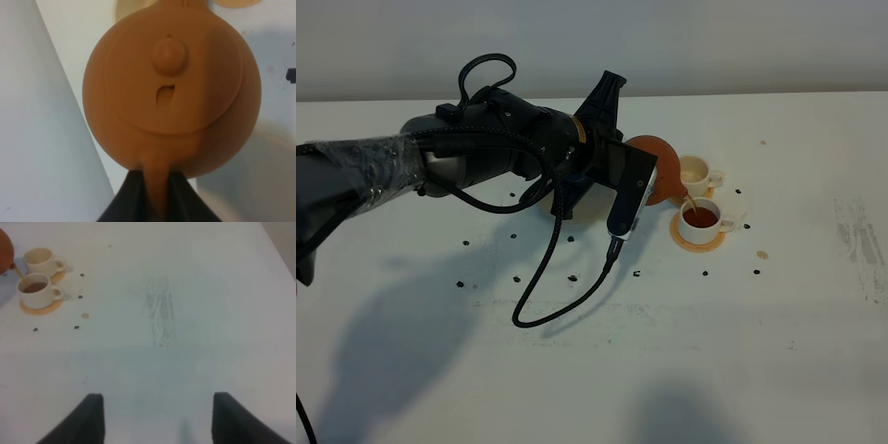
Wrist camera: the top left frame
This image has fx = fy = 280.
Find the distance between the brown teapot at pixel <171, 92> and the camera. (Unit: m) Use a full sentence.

Along the camera's viewing axis, the brown teapot at pixel <171, 92> is 0.103 metres out.

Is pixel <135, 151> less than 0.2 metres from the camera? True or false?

true

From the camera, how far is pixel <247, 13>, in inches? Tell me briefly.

The camera sees pixel <247, 13> at a depth of 7.7 inches.

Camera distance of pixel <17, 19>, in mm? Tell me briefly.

The camera sees pixel <17, 19> at a depth of 401 millimetres.

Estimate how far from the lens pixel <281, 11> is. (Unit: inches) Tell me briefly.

Measured from the camera, pixel <281, 11> is 7.0 inches away.

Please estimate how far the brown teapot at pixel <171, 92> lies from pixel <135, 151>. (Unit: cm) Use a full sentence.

The actual distance between the brown teapot at pixel <171, 92> and pixel <135, 151> is close to 2.5 centimetres.

